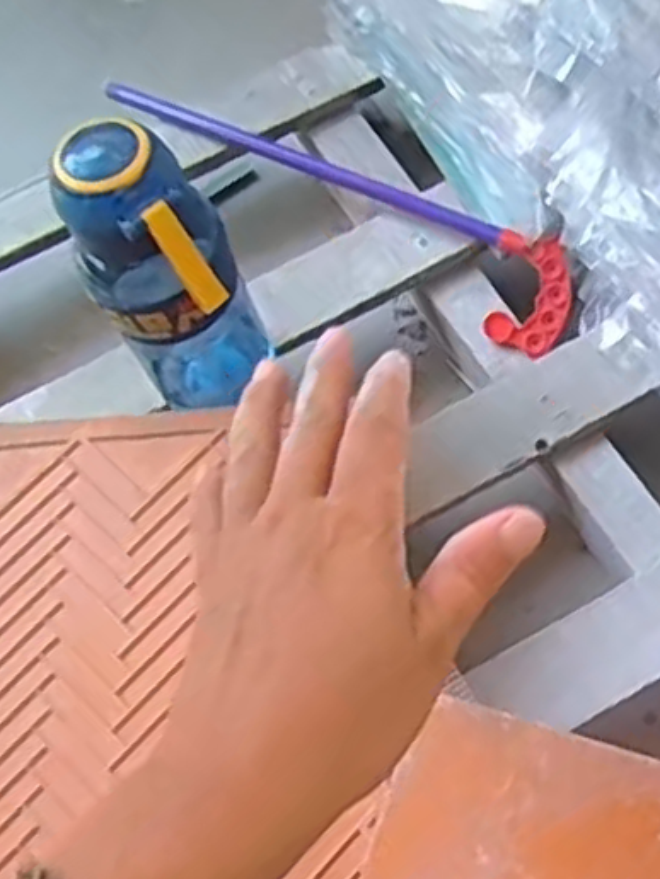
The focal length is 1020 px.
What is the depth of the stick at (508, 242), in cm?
75.4
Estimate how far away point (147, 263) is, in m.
0.57
